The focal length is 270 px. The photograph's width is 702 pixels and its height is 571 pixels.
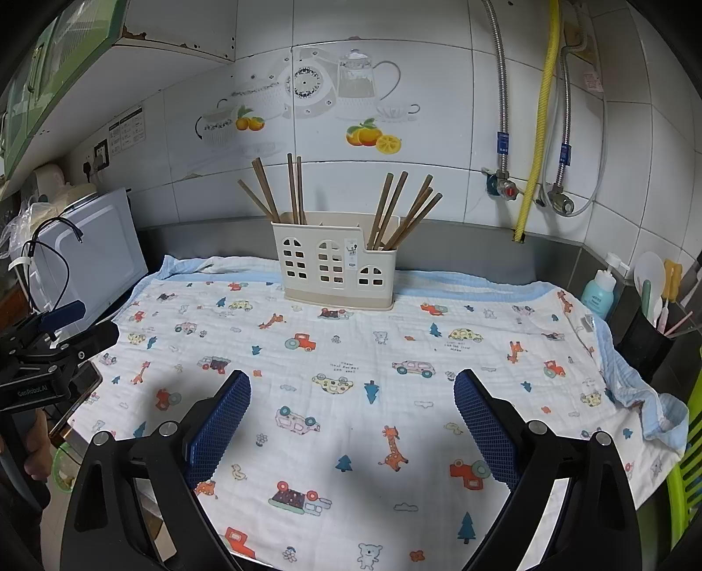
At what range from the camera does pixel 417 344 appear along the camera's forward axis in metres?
0.375

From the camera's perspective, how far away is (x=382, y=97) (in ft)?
1.248

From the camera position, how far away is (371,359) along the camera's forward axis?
0.353 meters

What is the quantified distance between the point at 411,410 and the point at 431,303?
21.9cm

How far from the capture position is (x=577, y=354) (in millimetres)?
324

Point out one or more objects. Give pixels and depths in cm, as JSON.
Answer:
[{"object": "cloth", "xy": [351, 352], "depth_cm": 36.6}]

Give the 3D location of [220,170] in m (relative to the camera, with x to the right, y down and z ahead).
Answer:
(-0.280, -0.277, 0.488)

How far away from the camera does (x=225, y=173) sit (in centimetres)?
49.2

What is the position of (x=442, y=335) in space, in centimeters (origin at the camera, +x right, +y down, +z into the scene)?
(13.9, 5.5, 38.9)

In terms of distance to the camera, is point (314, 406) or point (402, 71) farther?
point (402, 71)

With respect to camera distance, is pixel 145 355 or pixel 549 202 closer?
pixel 145 355

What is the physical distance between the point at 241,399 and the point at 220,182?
55.6 cm

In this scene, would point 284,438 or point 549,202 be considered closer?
point 284,438

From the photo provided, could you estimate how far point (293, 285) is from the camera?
18.10 inches

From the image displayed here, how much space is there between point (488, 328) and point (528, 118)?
408 millimetres

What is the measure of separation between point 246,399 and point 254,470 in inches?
7.39

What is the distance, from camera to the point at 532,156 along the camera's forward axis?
0.381 meters

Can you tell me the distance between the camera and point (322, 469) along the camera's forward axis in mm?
229
